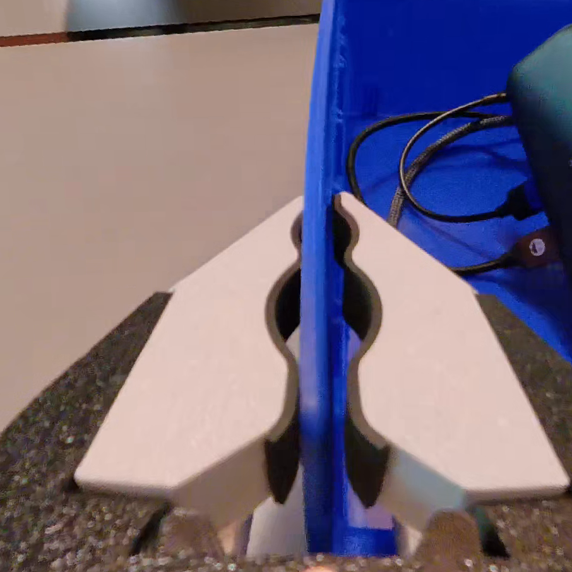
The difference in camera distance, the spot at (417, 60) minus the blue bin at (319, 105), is 15 cm.
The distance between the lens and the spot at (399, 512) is 8 cm.
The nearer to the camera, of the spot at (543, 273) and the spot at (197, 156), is the spot at (543, 273).
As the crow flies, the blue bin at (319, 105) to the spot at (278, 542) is 13 cm.
